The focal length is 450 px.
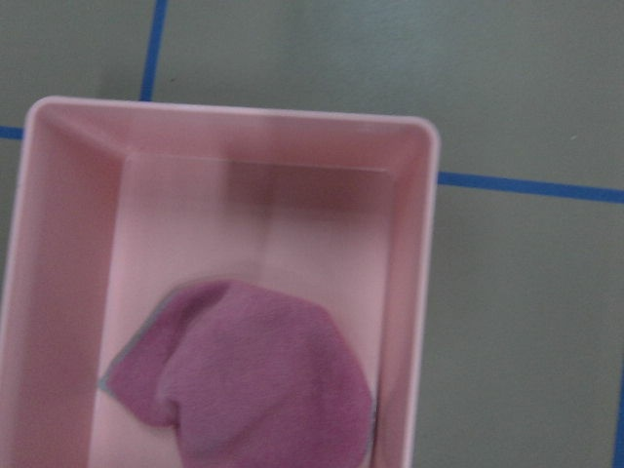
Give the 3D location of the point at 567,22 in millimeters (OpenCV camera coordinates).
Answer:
(200, -165, 353)

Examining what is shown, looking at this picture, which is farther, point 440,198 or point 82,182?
point 440,198

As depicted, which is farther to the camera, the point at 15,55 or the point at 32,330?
the point at 15,55

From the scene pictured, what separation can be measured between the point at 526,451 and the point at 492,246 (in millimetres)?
158

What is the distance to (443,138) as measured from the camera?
356 mm

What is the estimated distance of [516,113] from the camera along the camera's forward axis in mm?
353

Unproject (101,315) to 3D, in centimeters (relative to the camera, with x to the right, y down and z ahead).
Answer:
(-16.9, 6.6, 36.0)

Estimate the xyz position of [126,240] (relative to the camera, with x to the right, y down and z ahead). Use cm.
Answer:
(-15.2, 0.6, 36.8)

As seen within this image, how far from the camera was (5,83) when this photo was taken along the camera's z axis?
38.6 cm

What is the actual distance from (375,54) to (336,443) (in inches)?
11.88

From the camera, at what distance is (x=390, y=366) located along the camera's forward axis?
12.52 inches

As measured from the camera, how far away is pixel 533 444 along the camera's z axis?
0.341 metres

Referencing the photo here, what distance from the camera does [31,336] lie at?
0.942ft

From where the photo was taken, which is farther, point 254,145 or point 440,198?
point 440,198

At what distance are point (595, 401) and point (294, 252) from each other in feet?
0.835

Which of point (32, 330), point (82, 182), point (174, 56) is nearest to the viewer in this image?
point (32, 330)

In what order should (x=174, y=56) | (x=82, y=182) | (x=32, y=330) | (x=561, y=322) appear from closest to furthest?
(x=32, y=330) < (x=82, y=182) < (x=561, y=322) < (x=174, y=56)

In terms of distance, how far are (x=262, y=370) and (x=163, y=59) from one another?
0.264 metres

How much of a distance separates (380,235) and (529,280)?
11.9 centimetres

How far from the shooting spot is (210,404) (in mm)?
327

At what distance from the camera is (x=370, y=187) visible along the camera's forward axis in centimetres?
35.6

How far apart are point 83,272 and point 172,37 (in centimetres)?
20.4

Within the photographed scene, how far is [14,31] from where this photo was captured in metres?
0.388
